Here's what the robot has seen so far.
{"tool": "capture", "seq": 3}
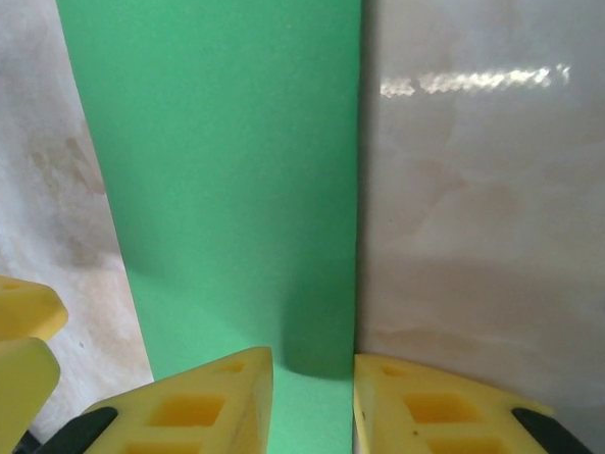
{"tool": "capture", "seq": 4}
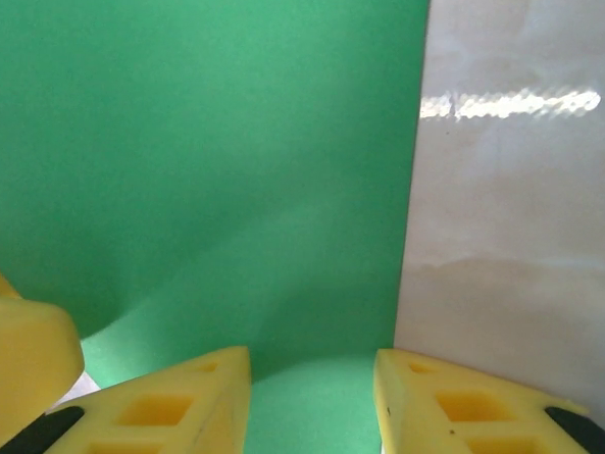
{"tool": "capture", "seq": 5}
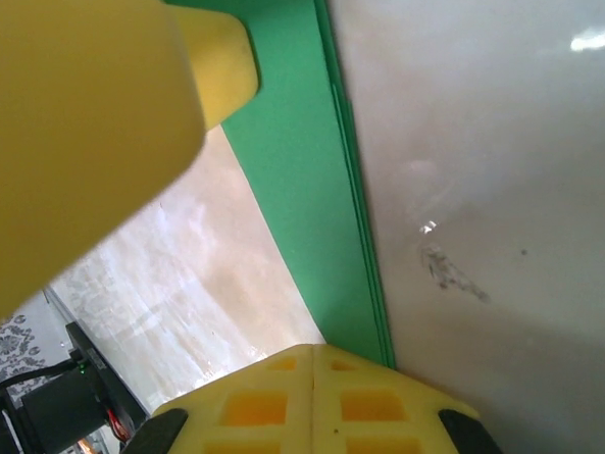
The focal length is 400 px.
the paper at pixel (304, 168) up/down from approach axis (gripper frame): up: 48 mm
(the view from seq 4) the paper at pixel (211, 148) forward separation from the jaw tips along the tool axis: 13 mm
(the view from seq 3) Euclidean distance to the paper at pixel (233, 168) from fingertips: 49 mm
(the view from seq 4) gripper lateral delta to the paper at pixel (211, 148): left: 22 mm
